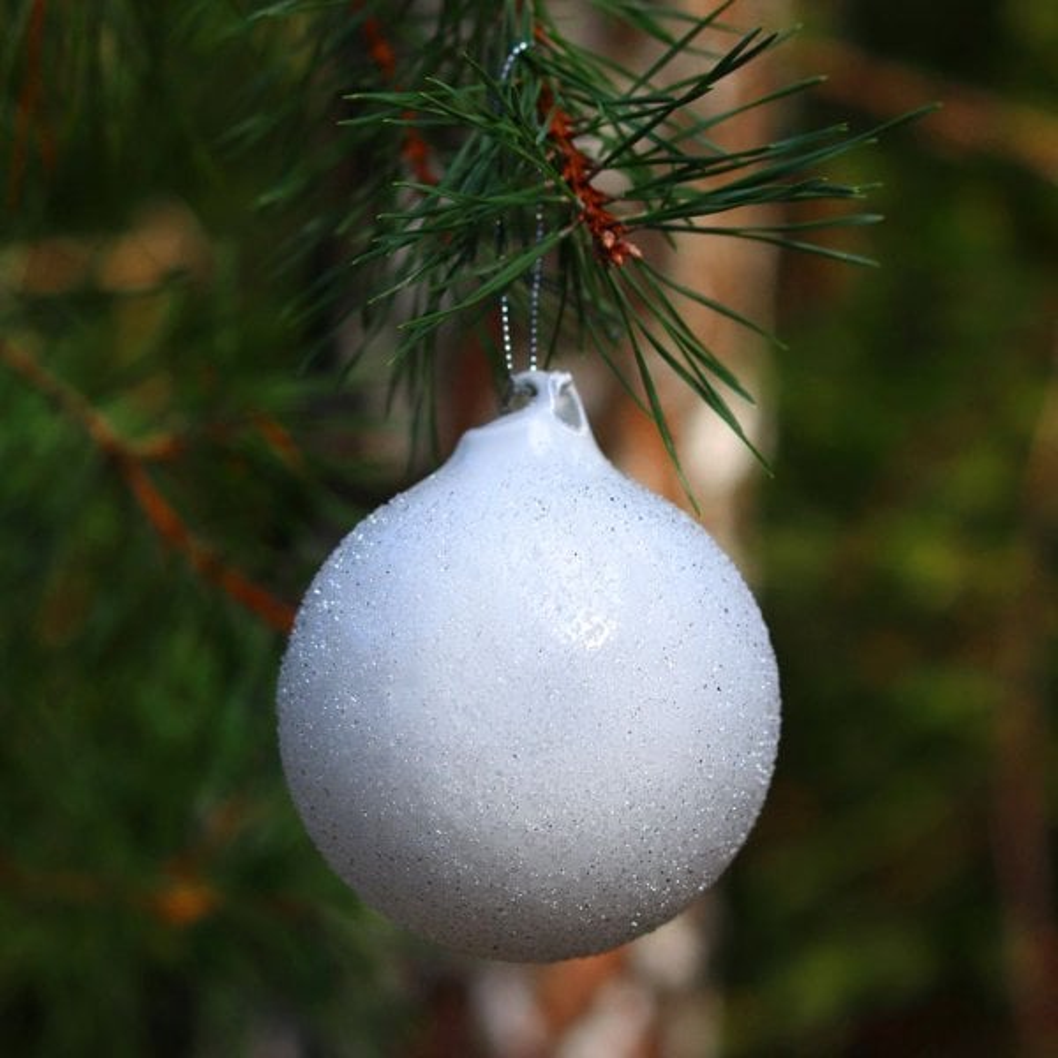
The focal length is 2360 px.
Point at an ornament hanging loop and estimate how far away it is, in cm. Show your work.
Location: (538, 263)
Edge pixels: (517, 44), (517, 387)
Size in the image = 387 - 44 = 343 px
Physical size ~ 5.6 cm
Distance from the camera = focal length * physical size / size in the image = 2360 * 5.6 / 343 = 38.5 cm
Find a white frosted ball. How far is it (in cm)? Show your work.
Location: (528, 700)
Edge pixels: (522, 960), (533, 372)
Size in the image = sqrt((533 - 522)**2 + (960 - 372)**2) = 588 px
Physical size ~ 8.8 cm
Distance from the camera = focal length * physical size / size in the image = 2360 * 8.8 / 588 = 35.3 cm
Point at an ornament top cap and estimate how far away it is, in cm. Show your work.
Location: (536, 422)
Edge pixels: (462, 438), (584, 413)
Size in the image = sqrt((584 - 462)**2 + (438 - 413)**2) = 125 px
Physical size ~ 2.0 cm
Distance from the camera = focal length * physical size / size in the image = 2360 * 2.0 / 125 = 37.8 cm
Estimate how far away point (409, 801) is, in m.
0.35
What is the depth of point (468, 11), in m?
0.43
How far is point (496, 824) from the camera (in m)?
0.34
